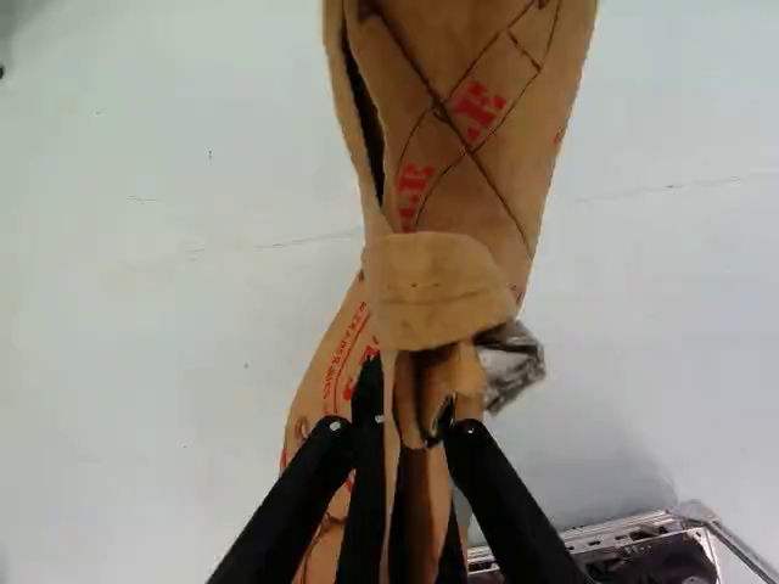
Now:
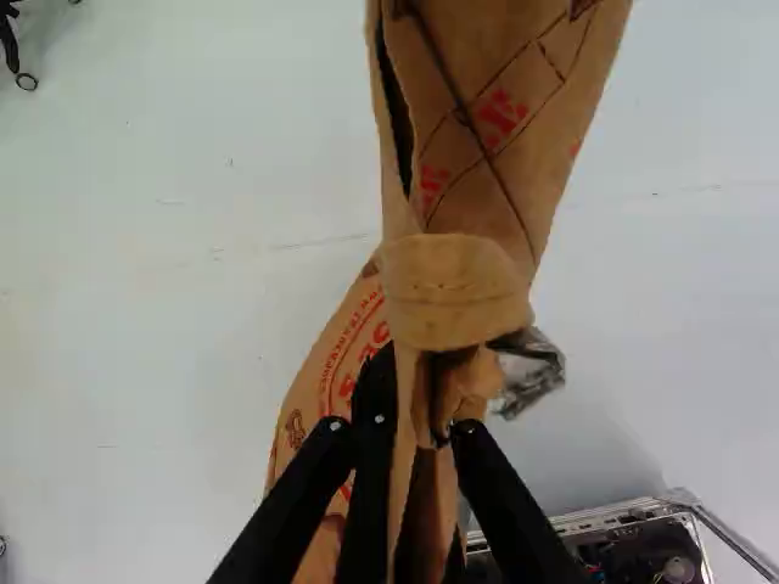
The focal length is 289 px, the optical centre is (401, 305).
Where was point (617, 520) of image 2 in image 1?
[628, 536]
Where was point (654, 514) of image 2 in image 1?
[666, 529]
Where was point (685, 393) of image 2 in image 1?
[698, 400]
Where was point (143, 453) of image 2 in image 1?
[125, 467]
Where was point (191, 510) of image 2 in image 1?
[178, 526]
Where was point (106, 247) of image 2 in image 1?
[78, 249]
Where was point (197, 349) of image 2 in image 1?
[178, 358]
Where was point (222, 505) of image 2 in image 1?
[210, 521]
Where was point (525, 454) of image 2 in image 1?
[529, 466]
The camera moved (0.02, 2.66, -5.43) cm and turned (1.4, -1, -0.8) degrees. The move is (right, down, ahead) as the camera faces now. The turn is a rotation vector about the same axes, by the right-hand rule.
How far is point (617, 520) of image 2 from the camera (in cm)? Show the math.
In image 1: (628, 536)
Lens distortion: too large to triangulate
Estimated depth ≈ 57.5 cm
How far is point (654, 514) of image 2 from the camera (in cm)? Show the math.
In image 1: (666, 529)
Lens distortion: too large to triangulate
Estimated depth ≈ 55.5 cm
